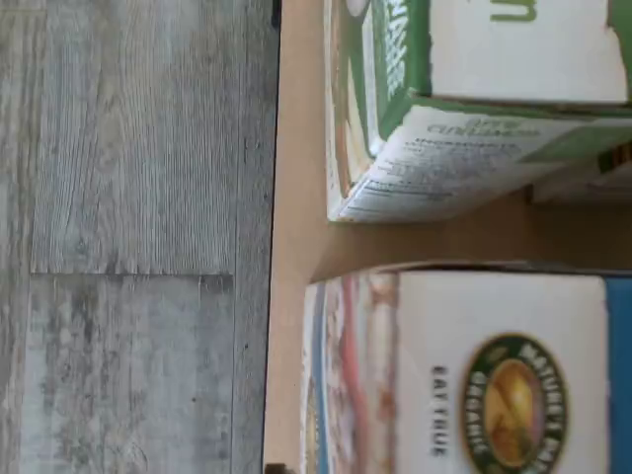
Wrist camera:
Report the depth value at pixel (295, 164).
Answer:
32.4 cm.
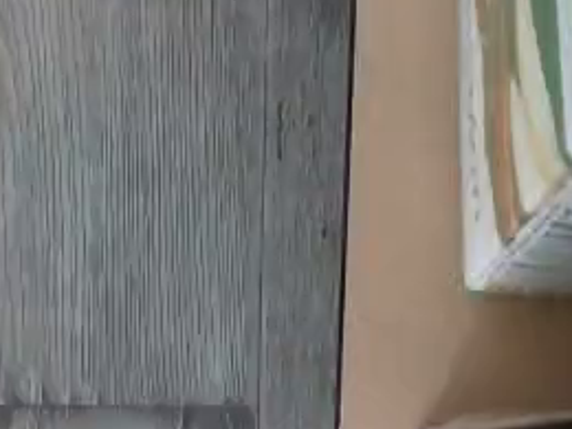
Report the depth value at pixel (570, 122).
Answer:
16.4 cm.
